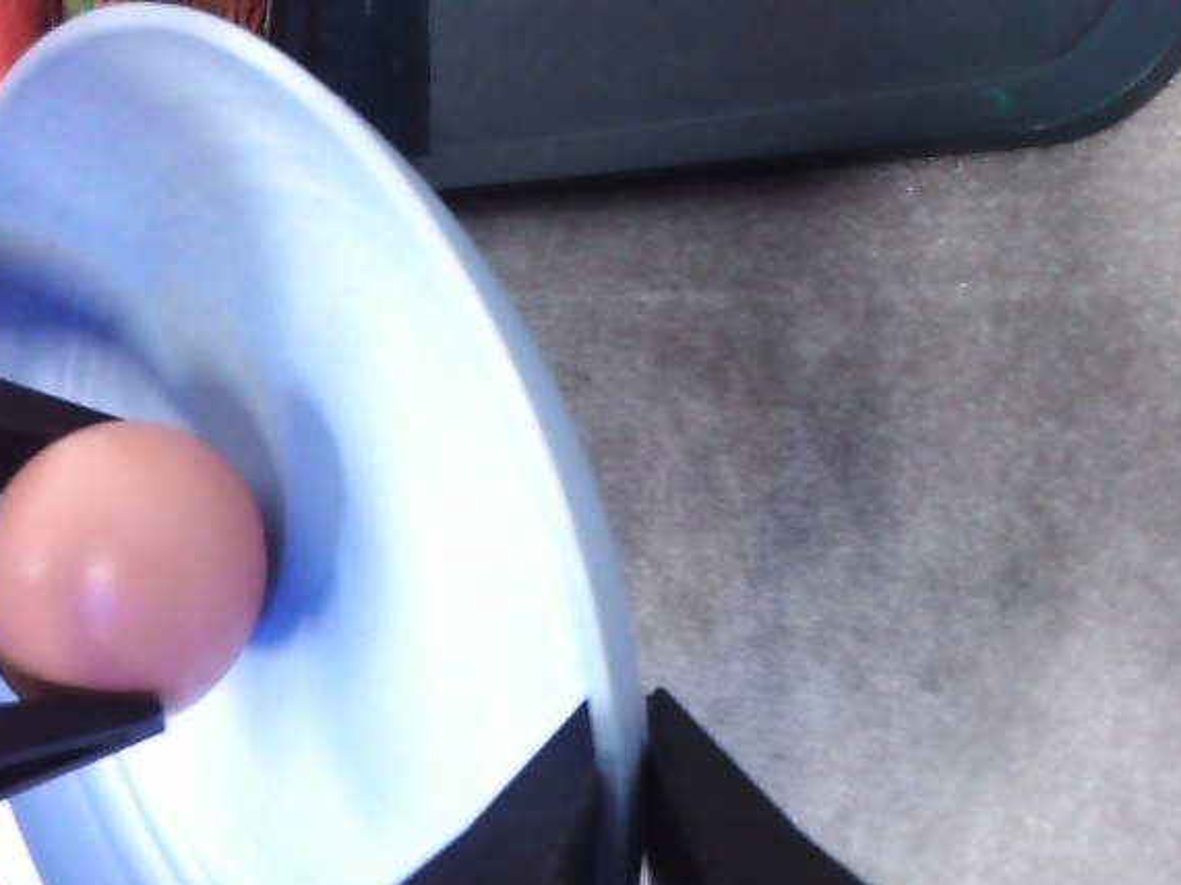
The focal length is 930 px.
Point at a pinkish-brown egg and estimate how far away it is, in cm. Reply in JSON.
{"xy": [123, 559], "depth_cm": 15.2}
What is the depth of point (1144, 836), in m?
0.16
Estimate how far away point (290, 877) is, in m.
0.18
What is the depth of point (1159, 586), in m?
0.16
